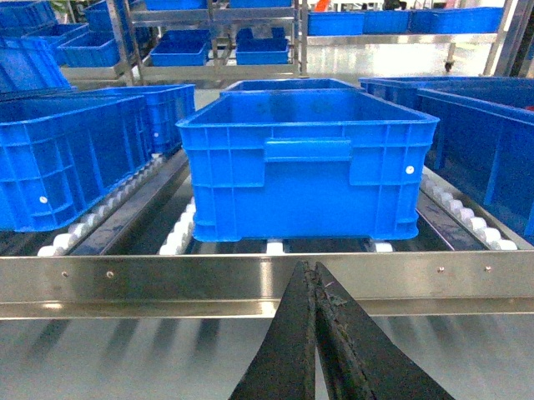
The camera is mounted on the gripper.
Estimate how far the shelf rail located at (168, 279) sits to the left or right of the gripper tips.
Options: right: 14.8 centimeters | left: 14.8 centimeters
Answer:
left: 14.8 centimeters
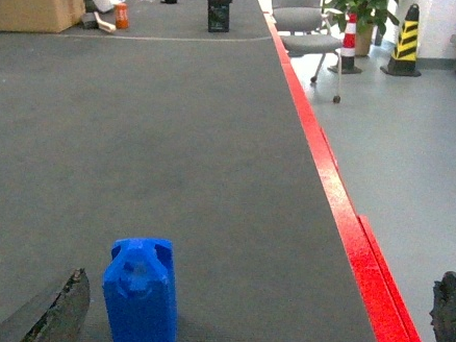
Estimate how far the red edge strip located at (349, 236) sits to the left or right of the gripper tips.
Options: right: 13.2 centimeters | left: 13.2 centimeters
Answer:
right: 13.2 centimeters
